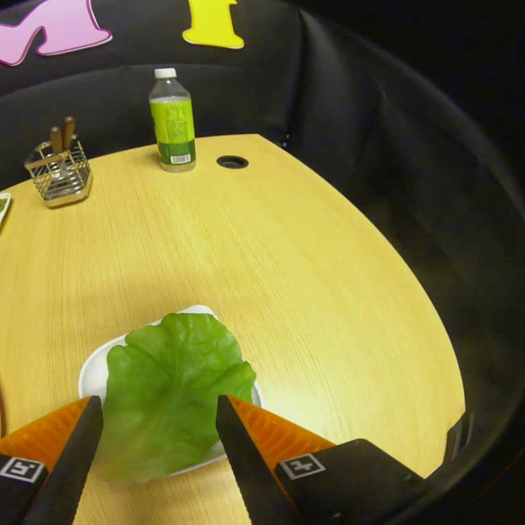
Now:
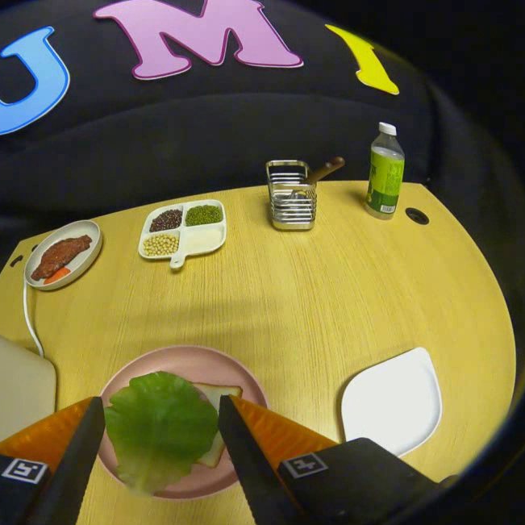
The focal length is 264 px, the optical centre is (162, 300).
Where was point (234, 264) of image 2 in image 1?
[1, 252]
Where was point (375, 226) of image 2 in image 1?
[166, 181]
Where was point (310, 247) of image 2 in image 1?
[77, 218]
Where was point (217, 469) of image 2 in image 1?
out of view
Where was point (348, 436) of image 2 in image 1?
hidden
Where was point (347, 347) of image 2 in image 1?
[90, 317]
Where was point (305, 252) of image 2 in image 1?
[70, 224]
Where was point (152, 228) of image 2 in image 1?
out of view
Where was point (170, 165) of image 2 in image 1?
out of view
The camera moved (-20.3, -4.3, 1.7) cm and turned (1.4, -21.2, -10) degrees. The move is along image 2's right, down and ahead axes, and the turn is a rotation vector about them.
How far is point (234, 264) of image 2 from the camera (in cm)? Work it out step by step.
Same point in image 1: (1, 252)
Lens distortion: too large to triangulate
Depth: about 40.2 cm
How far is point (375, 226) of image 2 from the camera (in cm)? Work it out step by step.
Same point in image 1: (166, 181)
Lens distortion: too large to triangulate
Depth: about 34.8 cm
